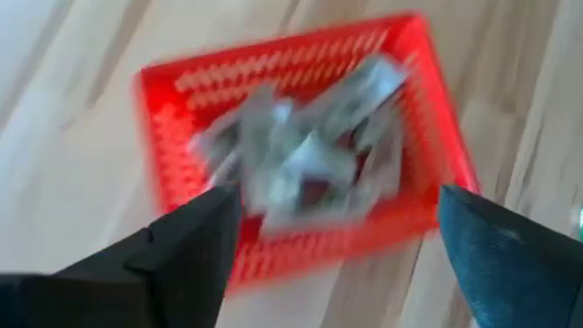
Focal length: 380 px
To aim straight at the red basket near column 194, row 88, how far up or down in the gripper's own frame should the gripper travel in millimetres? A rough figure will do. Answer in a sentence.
The gripper-frame vertical offset from the gripper line to the red basket comes out to 11mm up.
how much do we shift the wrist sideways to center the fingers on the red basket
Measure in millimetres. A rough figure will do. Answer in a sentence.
The side-to-side move that centers the gripper on the red basket is 74mm left.
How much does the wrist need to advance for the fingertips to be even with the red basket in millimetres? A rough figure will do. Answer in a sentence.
The approach depth from the fingertips to the red basket is about 104mm.
